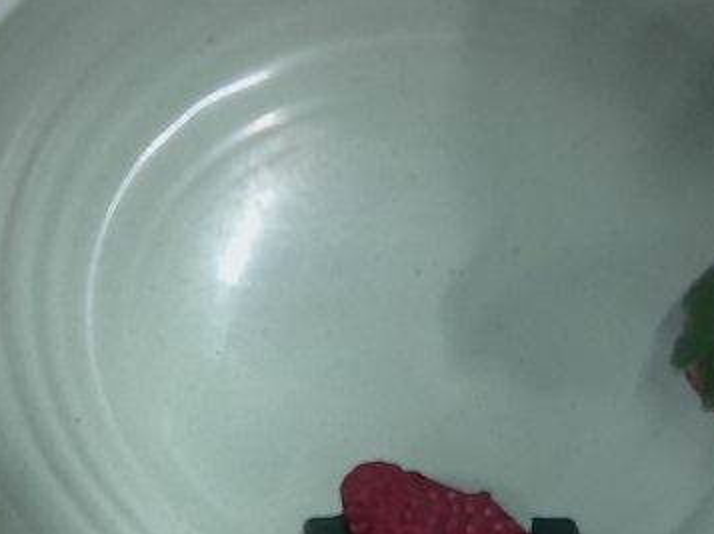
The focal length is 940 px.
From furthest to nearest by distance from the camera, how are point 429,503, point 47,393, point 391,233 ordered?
1. point 47,393
2. point 391,233
3. point 429,503

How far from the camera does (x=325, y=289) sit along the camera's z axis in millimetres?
176

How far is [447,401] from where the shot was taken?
183 mm

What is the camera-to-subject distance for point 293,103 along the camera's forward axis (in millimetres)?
158

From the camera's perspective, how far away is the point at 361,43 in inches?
5.90

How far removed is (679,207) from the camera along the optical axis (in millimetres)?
155

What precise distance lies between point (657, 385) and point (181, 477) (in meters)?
0.10

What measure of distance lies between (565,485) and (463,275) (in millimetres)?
51

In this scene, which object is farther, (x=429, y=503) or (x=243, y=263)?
(x=243, y=263)

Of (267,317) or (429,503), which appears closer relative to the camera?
(429,503)

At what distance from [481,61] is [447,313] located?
48 mm

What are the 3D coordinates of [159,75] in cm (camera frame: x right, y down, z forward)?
(-3.2, -3.1, 15.5)

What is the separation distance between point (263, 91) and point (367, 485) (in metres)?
0.07

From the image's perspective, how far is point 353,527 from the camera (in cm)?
14.3

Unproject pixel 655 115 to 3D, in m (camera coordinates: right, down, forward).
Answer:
(0.046, -0.024, 0.147)

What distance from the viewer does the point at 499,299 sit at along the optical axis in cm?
17.1

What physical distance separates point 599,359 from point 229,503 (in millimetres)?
87

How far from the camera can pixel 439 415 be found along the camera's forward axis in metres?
0.18

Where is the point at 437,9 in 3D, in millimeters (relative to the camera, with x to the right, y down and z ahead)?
(12, -39, 144)

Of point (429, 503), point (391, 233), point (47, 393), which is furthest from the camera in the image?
point (47, 393)

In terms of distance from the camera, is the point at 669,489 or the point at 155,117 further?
the point at 669,489

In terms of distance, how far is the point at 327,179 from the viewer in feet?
0.54

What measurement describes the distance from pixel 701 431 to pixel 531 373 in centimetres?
3.4
